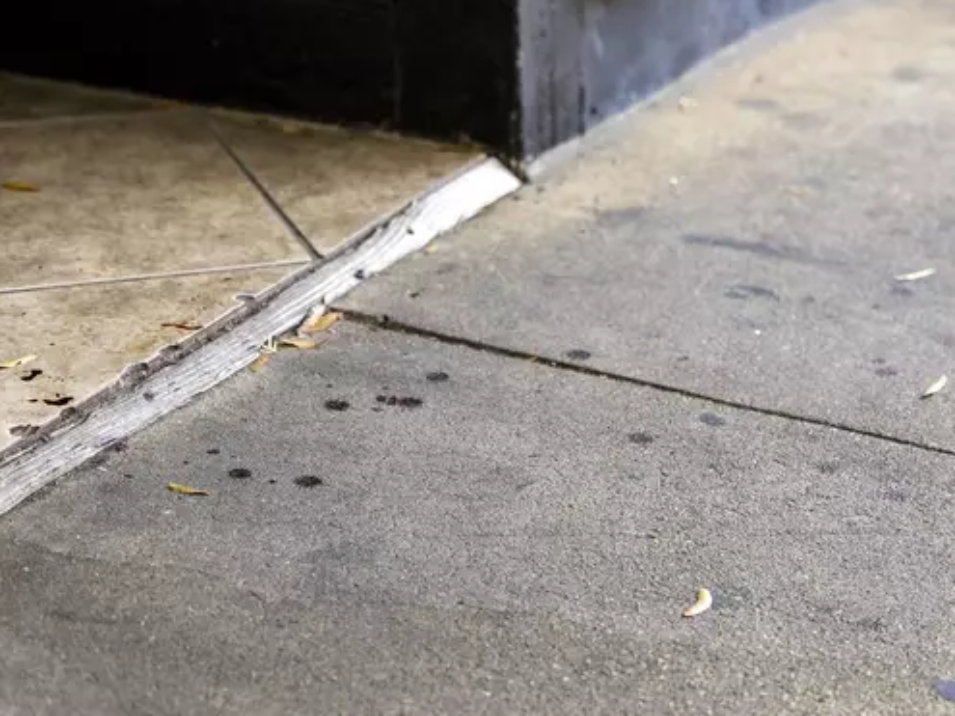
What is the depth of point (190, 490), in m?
3.594
